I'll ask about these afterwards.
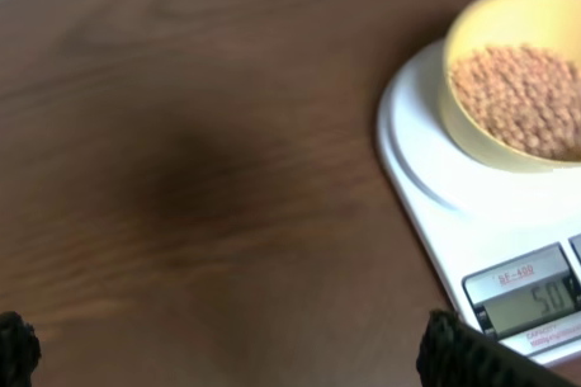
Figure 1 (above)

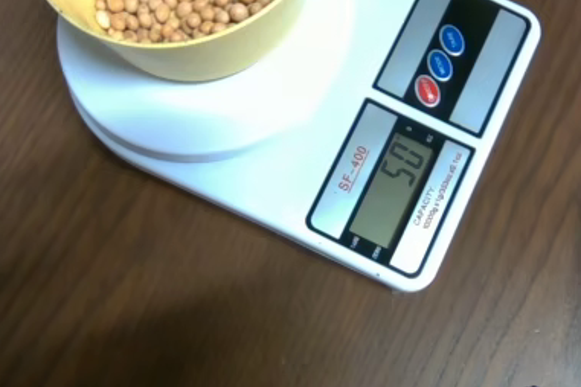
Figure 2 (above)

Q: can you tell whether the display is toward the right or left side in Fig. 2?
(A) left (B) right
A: B
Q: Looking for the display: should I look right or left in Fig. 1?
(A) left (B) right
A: B
